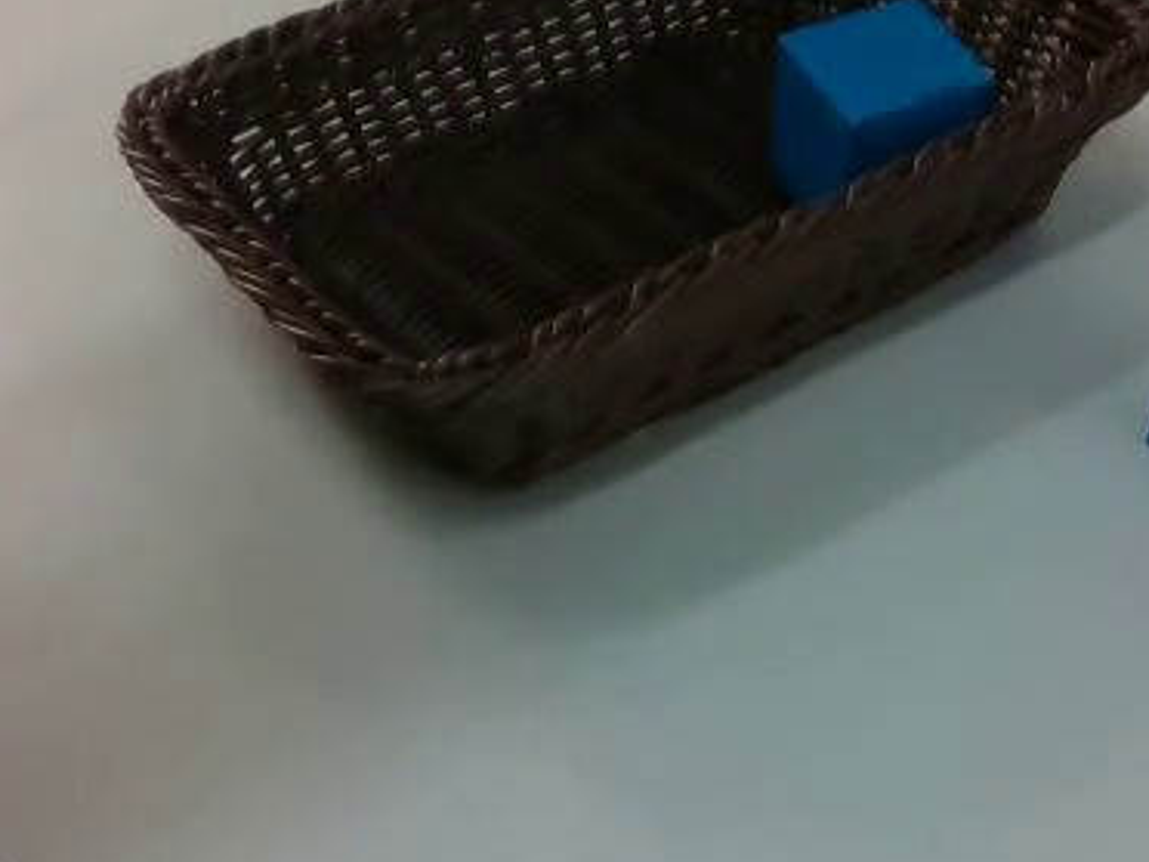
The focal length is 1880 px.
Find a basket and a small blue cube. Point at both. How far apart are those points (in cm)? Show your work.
Basket: pixel (480, 177), depth: about 64.6 cm
Small blue cube: pixel (872, 84), depth: about 57.0 cm
Gap across the image: about 12.4 cm
Depth gap = 64.6 - 57.0 = 7.6 cm
Straight-line distance = sqrt(gap across the image^2 + depth gap^2) = sqrt(12.4^2 + 7.6^2) = 14.5 cm
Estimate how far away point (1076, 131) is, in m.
0.563
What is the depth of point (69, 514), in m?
0.552
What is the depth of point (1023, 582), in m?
0.523
